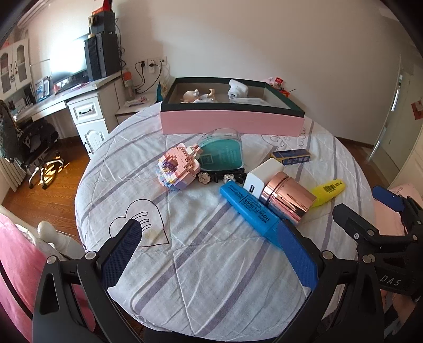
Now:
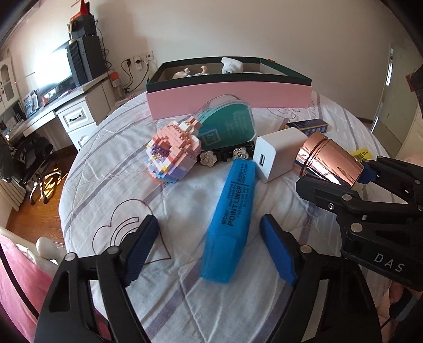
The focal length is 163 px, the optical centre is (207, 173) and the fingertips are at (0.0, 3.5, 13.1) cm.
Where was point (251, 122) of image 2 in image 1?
[240, 155]
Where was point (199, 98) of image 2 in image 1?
[203, 122]
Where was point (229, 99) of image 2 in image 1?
[226, 132]
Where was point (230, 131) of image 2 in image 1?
[221, 158]
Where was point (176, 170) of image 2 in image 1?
[180, 183]
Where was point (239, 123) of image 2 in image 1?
[230, 155]
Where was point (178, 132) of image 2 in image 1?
[185, 154]
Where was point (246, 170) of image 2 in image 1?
[230, 190]
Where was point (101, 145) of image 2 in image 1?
[118, 150]
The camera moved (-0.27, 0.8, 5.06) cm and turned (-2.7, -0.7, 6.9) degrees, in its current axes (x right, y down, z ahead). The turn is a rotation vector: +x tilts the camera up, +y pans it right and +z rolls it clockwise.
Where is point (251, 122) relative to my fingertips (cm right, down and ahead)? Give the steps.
Same point in image 1: (240, 155)
Lens distortion: too large to triangulate
Depth by eye ≈ 15.0 cm
Right of the camera ≈ 4.3 cm
Down from the camera ≈ -5.0 cm
Offset = (right, down, depth) − fingertips = (4.3, -5.0, 15.0) − (0.0, 3.5, 13.1) = (4.3, -8.5, 1.9) cm
If I closed now, would that point be between the fingertips? no
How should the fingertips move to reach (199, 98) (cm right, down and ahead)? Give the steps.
Same point in image 1: (203, 122)
Lens distortion: too large to triangulate
Depth by eye ≈ 22.3 cm
Right of the camera ≈ -1.2 cm
Down from the camera ≈ -11.1 cm
Offset = (right, down, depth) − fingertips = (-1.2, -11.1, 22.3) − (0.0, 3.5, 13.1) = (-1.2, -14.6, 9.2) cm
If I closed now, would that point be between the fingertips? no
